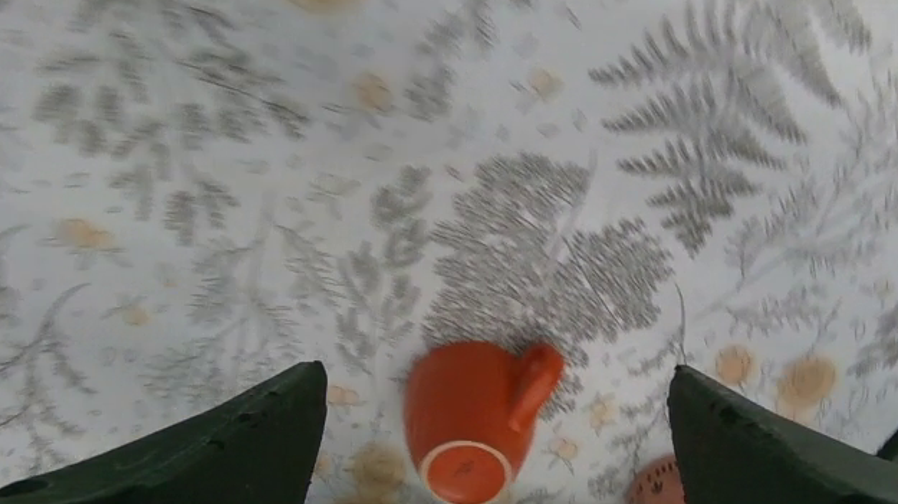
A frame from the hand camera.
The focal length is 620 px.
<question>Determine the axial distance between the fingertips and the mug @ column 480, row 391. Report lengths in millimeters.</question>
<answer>59 millimeters</answer>
